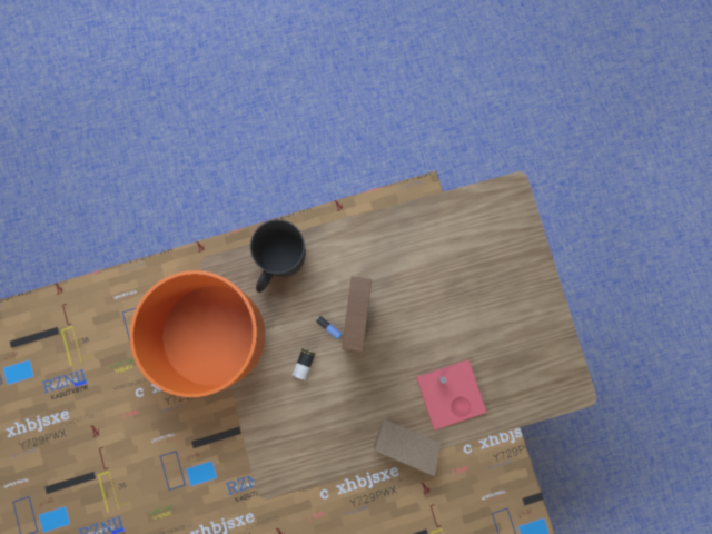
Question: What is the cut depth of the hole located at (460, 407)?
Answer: Roughly 0.01 m.

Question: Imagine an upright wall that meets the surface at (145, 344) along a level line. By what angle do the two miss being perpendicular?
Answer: Roughly 88 degrees.

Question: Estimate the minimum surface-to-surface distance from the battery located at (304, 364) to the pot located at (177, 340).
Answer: Roughly 0.06 m.

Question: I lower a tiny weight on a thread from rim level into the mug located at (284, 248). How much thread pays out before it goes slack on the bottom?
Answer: Roughly 0.10 m.

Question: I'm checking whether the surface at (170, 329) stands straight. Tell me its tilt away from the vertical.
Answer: Roughly 89 degrees.

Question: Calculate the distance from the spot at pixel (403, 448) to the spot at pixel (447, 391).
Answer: Roughly 0.13 m.

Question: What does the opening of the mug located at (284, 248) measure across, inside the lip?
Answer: Roughly 0.09 m.

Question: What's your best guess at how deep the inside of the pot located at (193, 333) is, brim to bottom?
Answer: Roughly 0.15 m.

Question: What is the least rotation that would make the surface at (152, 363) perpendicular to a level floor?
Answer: Roughly 2 degrees.

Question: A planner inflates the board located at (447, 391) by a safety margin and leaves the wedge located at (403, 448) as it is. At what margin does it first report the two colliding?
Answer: Roughly 0.02 m.

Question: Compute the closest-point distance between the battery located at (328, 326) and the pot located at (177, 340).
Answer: Roughly 0.09 m.

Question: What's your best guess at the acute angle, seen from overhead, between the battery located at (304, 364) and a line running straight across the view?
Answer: Roughly 70 degrees.

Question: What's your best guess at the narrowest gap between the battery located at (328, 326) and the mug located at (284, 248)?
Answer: Roughly 0.09 m.

